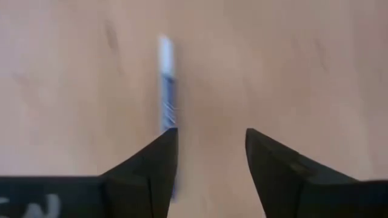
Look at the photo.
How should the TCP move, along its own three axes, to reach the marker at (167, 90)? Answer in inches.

Left 1.3 in, up 0.5 in, forward 2.6 in

